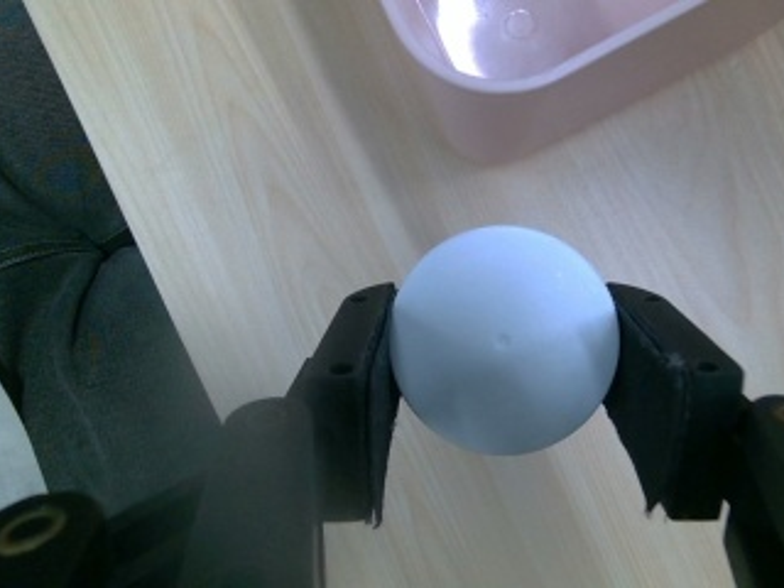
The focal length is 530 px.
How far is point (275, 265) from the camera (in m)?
0.25
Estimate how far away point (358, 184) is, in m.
0.24
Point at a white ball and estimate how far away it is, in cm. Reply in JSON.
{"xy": [505, 324], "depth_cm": 8.8}
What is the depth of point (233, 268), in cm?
25.0
